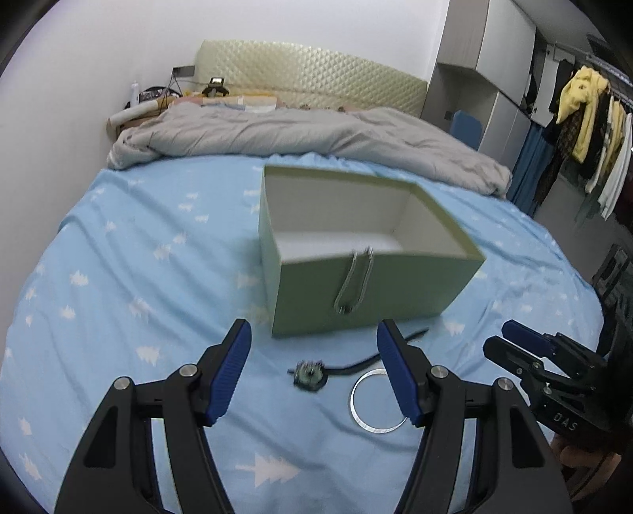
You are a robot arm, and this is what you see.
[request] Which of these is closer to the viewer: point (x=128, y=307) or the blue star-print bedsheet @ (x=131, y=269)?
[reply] point (x=128, y=307)
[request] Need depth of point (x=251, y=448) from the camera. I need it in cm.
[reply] approx. 14.7 centimetres
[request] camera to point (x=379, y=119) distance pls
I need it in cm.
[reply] approx. 110.5 centimetres
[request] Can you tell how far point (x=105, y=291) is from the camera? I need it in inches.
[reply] approx. 8.6 inches
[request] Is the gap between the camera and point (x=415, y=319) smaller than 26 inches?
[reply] yep
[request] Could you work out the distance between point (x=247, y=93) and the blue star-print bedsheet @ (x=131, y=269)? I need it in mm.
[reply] approx. 1523 millimetres
